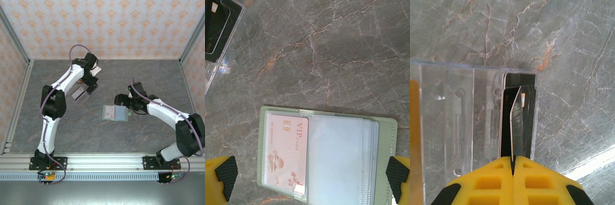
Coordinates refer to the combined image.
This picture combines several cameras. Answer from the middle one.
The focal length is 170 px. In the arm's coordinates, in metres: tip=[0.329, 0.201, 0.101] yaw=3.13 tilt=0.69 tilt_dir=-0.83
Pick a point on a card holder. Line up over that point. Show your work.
Card holder: pixel (263, 145)
Where the gripper would land: (351, 139)
Error right in the image: about -0.112 m
Error up in the image: about -0.017 m
Image right, in the arm's axes = (cos(yaw), sin(yaw)) = (cos(3.13), sin(3.13)) = (-1.000, 0.012)
Image up, in the arm's axes = (-sin(yaw), cos(yaw)) = (-0.012, -1.000)
Move = error right * image right + error up * image up = -0.112 * (-1.000, 0.012) + (-0.017) * (-0.012, -1.000) = (0.112, 0.016) m
New position = tip + move = (0.329, 0.201) + (0.112, 0.016) = (0.441, 0.217) m
Distance to move = sqrt(0.112^2 + 0.016^2) = 0.113 m
Already lined up (within 0.02 m)? 0.113 >= 0.02, so no
